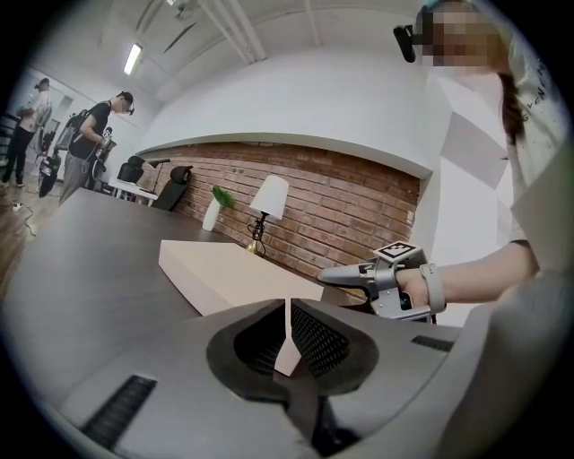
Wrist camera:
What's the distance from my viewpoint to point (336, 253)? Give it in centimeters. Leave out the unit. 64.0
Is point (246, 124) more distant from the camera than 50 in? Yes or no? no
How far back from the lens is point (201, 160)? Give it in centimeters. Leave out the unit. 110.2
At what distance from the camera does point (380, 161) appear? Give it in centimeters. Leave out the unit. 58.1
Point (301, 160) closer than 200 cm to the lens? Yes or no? yes
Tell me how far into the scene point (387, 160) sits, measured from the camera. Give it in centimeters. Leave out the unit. 54.6
